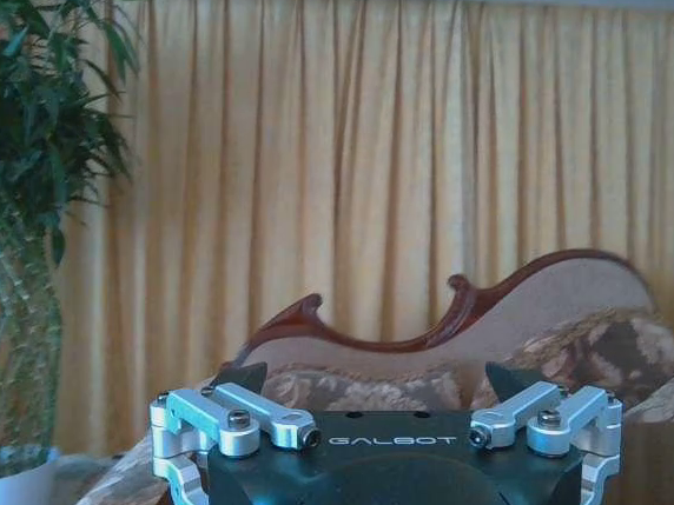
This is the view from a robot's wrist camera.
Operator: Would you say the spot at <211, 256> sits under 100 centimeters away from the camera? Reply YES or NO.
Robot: NO
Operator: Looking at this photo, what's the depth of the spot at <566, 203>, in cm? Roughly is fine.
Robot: 238 centimeters
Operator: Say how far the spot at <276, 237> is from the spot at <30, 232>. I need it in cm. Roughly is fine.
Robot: 102 centimeters
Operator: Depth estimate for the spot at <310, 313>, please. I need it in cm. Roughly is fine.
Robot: 176 centimeters
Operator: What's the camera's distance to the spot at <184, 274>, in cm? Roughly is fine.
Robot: 228 centimeters
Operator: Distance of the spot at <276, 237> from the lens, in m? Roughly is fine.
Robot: 2.31 meters
